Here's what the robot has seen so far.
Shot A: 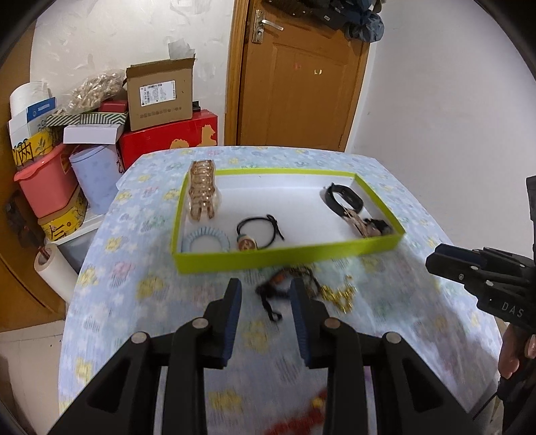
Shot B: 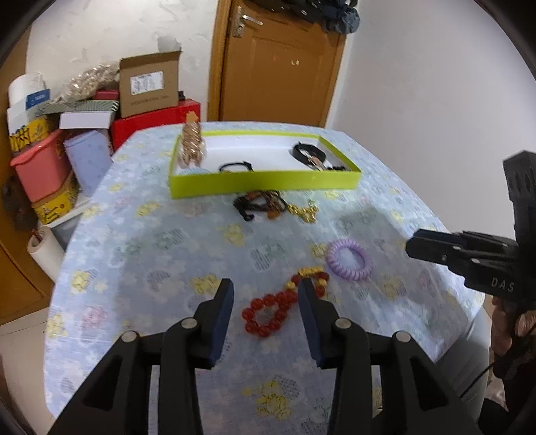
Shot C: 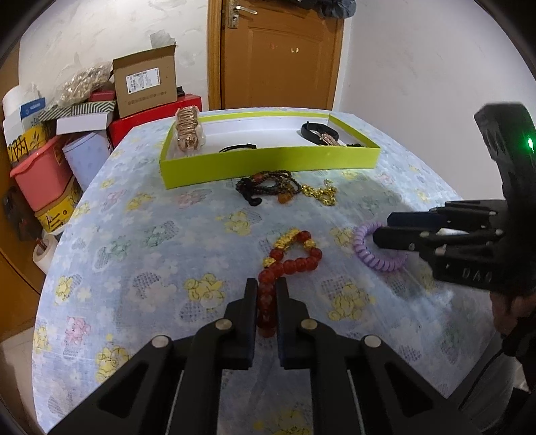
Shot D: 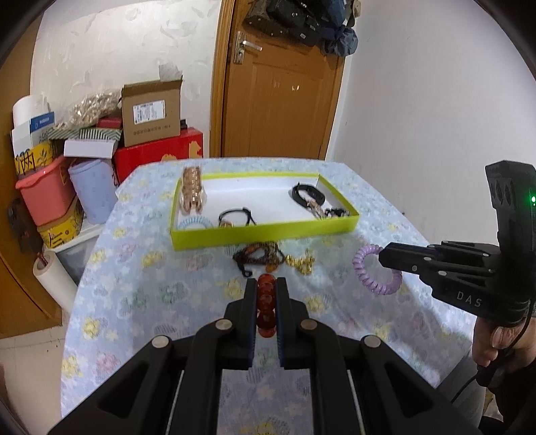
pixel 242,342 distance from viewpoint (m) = 0.07
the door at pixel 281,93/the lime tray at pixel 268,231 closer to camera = lime tray
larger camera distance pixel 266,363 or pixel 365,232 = pixel 365,232
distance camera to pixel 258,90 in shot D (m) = 0.95
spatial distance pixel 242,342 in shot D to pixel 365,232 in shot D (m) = 0.32
